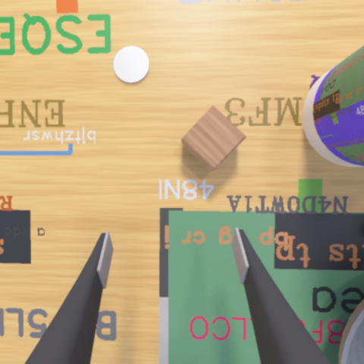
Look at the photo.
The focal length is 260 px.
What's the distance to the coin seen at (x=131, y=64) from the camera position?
Around 6.9 in
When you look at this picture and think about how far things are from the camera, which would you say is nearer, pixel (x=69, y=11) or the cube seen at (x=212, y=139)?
The cube seen at (x=212, y=139)
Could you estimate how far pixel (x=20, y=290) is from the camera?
Around 7.3 in
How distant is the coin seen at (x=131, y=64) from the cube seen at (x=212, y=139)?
Around 3.2 in
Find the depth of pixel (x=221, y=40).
Around 6.9 in
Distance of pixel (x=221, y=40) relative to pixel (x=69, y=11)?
Around 4.3 in
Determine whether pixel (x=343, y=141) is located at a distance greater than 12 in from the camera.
No
